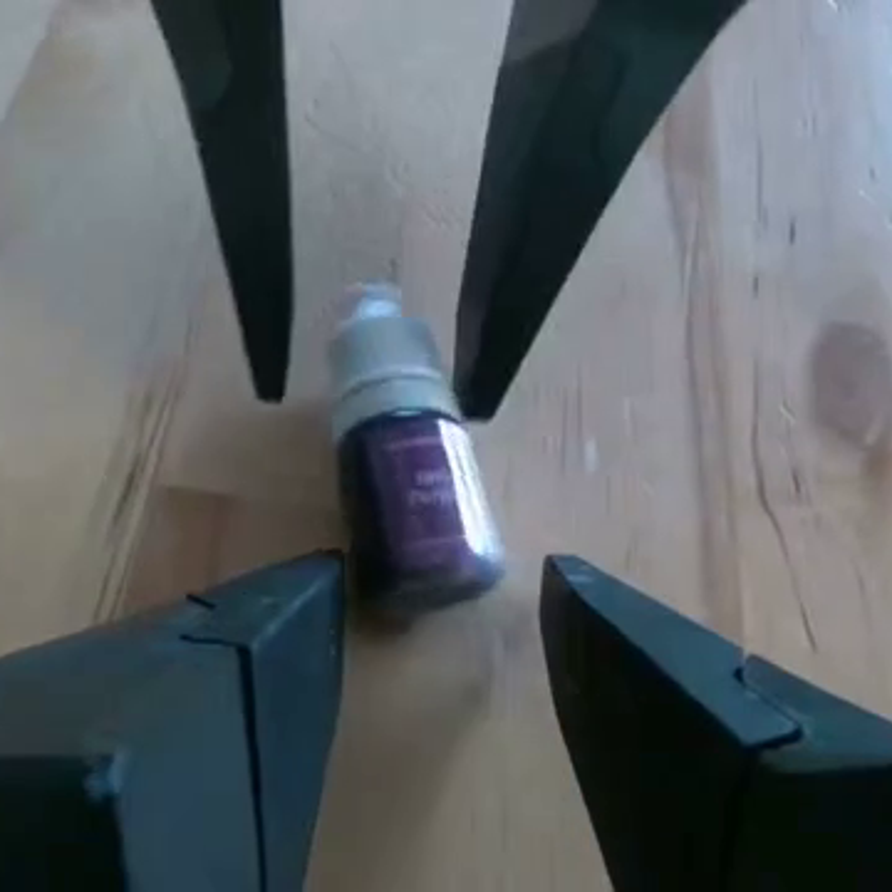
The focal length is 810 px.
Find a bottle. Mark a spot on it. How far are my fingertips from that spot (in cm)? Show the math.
Where the fingertips would meet: at (452, 587), depth: about 10.9 cm
Bottle: at (419, 519), depth: about 10.1 cm
Forward = object depth - fingertip depth = 10.1 - 10.9 = -0.8 cm
Right of the fingertips: about -0.5 cm
Down from the fingertips: about -1.0 cm
Straight-line distance = sqrt(forward^2 + right^2 + down^2) = sqrt((-0.8)^2 + (-0.5)^2 + (-1.0)^2) = 1.4 cm
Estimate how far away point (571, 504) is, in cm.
12.4
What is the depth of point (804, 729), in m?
0.061
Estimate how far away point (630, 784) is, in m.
0.079
